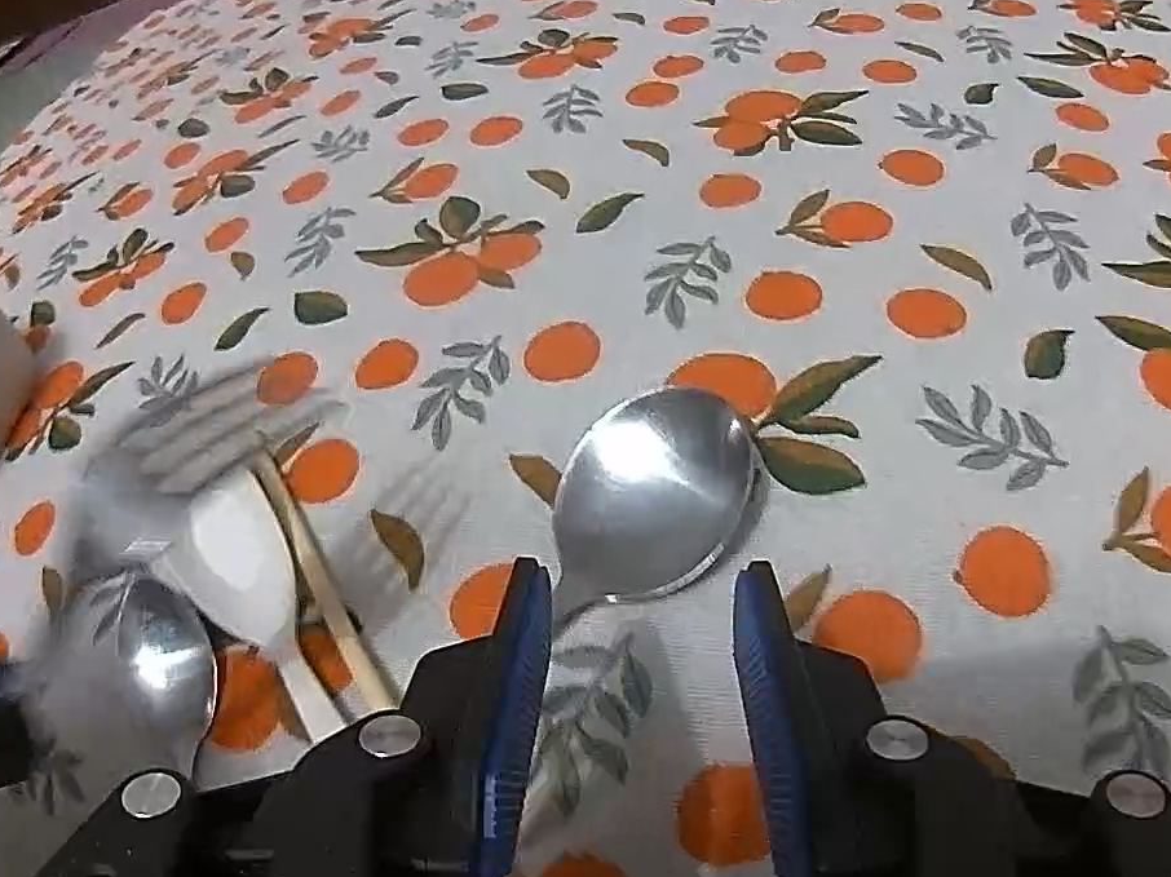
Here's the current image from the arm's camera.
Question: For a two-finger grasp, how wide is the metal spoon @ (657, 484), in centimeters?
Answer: 4.6 centimeters.

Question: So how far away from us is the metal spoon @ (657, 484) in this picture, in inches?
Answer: 6.6 inches.

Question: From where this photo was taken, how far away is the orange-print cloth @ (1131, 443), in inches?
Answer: 6.5 inches.

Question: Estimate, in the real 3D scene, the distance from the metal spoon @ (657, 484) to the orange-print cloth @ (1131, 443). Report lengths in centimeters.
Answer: 11.5 centimeters.

